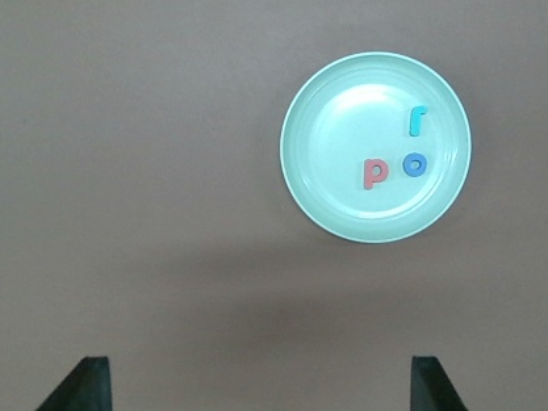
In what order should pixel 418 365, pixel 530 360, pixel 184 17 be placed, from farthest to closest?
pixel 530 360 → pixel 184 17 → pixel 418 365

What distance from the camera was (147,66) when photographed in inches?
21.47

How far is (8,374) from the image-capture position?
60.7cm

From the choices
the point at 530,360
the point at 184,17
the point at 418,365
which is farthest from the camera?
the point at 530,360

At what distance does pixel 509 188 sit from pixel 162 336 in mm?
419

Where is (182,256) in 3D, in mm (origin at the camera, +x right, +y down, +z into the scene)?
(-102, 56, 575)

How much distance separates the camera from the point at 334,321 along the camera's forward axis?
1.889 feet

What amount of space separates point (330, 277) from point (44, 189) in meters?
0.332

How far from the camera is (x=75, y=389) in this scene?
0.437 feet

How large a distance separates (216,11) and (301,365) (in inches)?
15.83

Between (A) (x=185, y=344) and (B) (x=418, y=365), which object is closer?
(B) (x=418, y=365)

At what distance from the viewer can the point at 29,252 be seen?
584 mm

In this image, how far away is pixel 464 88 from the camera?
0.530 meters

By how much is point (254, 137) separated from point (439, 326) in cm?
29.5

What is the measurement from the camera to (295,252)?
22.31 inches

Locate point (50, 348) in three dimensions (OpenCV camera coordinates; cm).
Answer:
(-25.5, 16.3, 60.0)

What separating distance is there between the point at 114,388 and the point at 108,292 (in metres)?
0.113

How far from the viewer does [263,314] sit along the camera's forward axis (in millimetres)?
579

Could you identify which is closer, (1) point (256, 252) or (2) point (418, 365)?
(2) point (418, 365)

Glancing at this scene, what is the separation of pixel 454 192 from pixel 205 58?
11.74 inches

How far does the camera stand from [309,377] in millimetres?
587

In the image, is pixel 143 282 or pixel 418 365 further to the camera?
pixel 143 282

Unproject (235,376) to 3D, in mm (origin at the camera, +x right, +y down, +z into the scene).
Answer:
(-43, 193, 592)
